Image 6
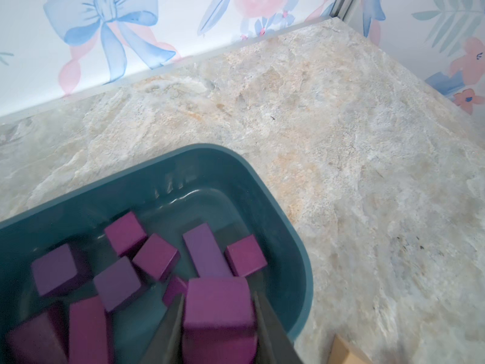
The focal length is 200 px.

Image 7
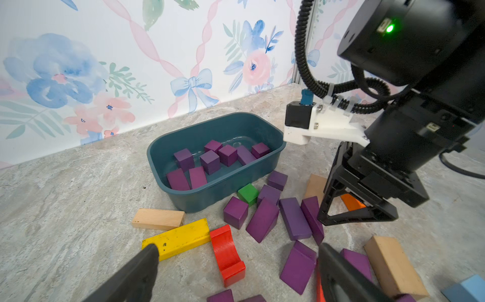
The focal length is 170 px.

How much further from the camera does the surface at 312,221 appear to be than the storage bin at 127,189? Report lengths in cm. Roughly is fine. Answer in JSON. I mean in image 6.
{"value_cm": 7}

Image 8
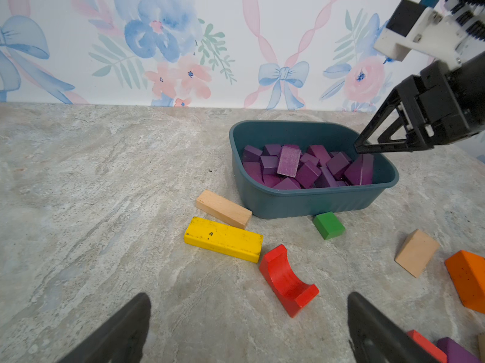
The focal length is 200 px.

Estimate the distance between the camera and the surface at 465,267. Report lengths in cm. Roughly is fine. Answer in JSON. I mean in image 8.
{"value_cm": 24}

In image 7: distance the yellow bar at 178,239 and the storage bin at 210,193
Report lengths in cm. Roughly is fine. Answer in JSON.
{"value_cm": 7}

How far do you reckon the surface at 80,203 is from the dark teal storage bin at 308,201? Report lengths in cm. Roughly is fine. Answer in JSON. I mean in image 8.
{"value_cm": 29}

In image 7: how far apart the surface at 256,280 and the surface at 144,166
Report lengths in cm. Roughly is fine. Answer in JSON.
{"value_cm": 30}

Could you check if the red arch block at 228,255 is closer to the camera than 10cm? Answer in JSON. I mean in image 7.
{"value": false}

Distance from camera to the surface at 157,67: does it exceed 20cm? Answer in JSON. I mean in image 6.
{"value": true}

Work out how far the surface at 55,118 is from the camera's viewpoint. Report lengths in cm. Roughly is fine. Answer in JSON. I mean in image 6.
{"value_cm": 25}

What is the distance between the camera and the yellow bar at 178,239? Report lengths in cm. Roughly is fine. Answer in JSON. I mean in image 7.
{"value_cm": 23}

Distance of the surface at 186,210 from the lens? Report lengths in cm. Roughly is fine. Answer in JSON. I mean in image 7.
{"value_cm": 27}

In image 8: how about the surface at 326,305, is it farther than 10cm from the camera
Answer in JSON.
{"value": true}

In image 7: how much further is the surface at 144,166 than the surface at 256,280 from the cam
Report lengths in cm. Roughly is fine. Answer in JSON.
{"value_cm": 15}

